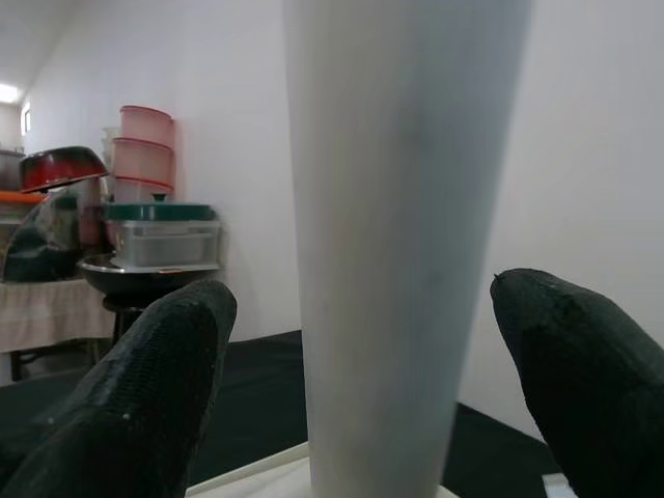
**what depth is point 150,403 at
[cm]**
I'd say 6.3 cm.

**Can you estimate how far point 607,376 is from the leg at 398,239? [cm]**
They're about 3.8 cm apart.

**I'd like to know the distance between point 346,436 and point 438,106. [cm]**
About 6.6 cm.

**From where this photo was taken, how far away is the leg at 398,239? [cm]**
7.1 cm or so.

